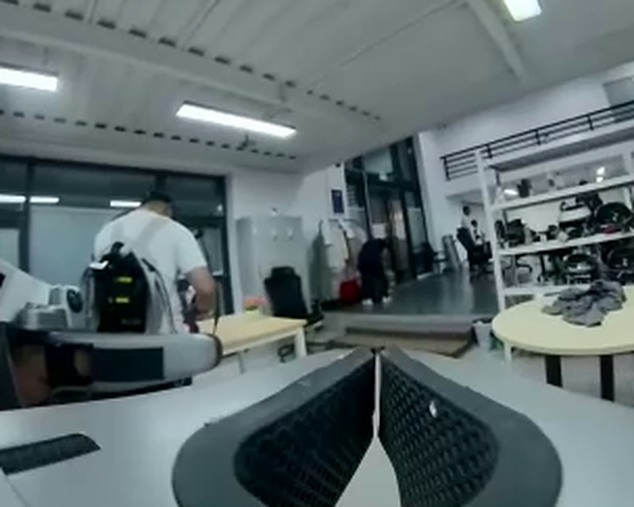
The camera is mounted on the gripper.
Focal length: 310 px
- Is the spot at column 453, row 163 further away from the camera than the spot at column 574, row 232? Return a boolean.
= True
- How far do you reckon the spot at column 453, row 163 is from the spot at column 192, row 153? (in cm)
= 649
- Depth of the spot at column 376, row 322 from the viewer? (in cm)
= 422
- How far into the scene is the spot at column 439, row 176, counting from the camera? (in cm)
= 764
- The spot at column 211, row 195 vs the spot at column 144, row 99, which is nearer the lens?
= spot at column 144, row 99
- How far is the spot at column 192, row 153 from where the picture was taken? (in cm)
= 427
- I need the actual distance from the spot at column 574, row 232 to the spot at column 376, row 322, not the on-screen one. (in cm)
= 273
